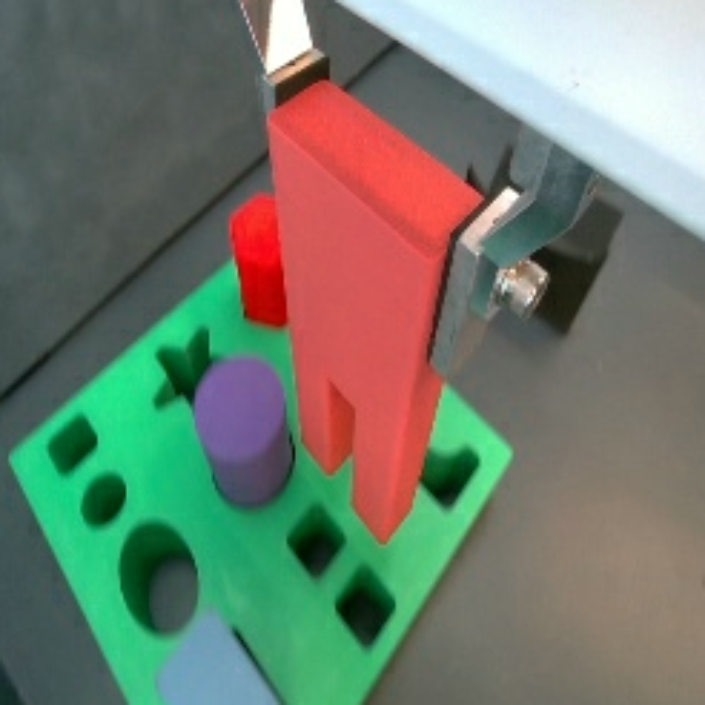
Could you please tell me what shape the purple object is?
A cylinder.
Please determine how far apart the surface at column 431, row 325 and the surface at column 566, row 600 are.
The distance is about 0.25 meters.
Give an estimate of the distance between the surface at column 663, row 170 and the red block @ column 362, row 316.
I'd say 0.09 meters.
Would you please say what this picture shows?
A gripper is holding a red block with two prongs above a green board that has holes of various shapes.
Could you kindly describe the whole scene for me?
A metal gripper holds a red, two-pronged block over a green board lying on a dark grey surface. The board has holes of several shapes, including round, square and star-like ones. A purple cylinder, a bright red piece and a greyish-blue piece are also on or in the board.
